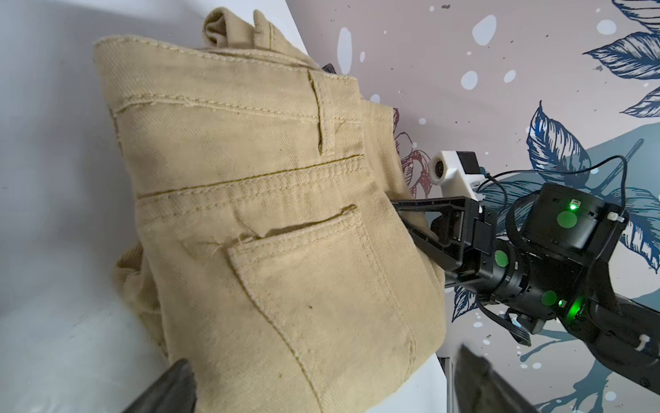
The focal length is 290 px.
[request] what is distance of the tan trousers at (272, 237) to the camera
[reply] 15.0 cm
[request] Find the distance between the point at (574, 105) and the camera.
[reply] 39.8 cm
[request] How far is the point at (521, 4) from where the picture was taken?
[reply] 38.2 cm
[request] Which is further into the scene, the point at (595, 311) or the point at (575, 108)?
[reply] the point at (575, 108)
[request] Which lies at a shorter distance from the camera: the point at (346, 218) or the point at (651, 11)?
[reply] the point at (346, 218)
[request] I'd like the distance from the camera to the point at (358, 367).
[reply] 16.4 cm
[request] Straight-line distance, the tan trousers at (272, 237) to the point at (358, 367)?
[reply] 8.4 cm
